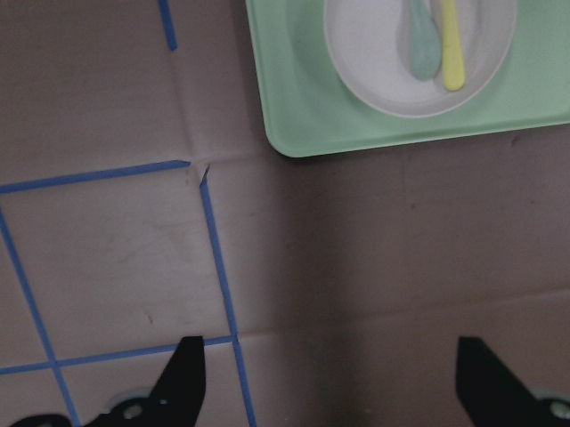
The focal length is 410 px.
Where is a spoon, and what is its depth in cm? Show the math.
Pixel: (424, 36)
Opposite edges: (409, 40), (440, 39)
Apparent size = sqrt((440 - 409)^2 + (40 - 39)^2) = 31 px
Actual size ≈ 3.0 cm
Distance = focal length * actual size / apparent size = 410 * 3.0 / 31 = 39.7 cm
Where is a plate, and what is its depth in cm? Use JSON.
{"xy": [365, 30], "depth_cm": 41.0}
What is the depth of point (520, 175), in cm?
46.4
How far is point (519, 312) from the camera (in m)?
0.512
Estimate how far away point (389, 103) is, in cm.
42.2
